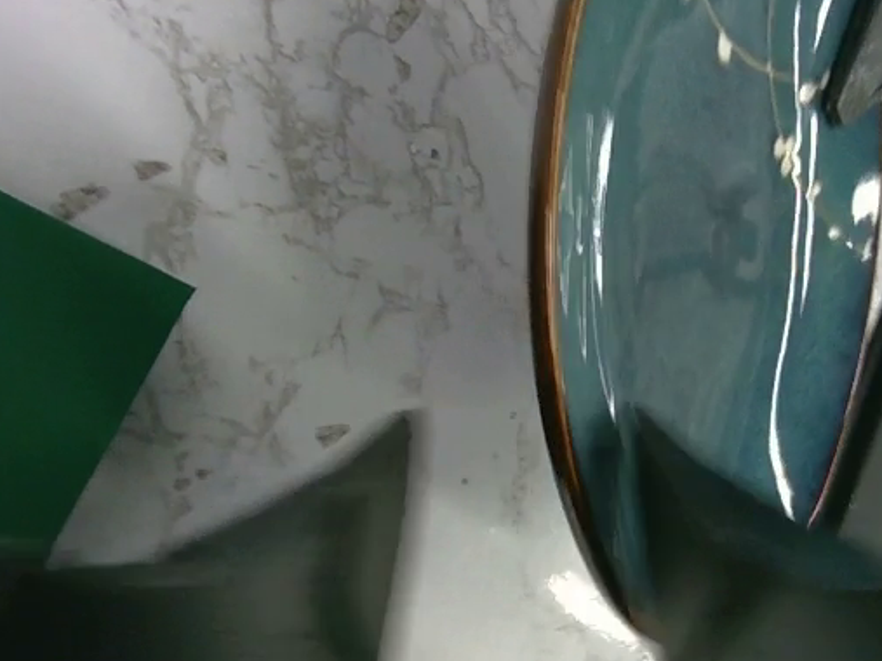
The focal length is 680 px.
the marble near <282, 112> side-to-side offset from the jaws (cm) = left by 7.3
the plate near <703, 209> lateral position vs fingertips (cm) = right by 4.7
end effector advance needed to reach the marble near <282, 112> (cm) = 10.6
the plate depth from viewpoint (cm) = 17.5
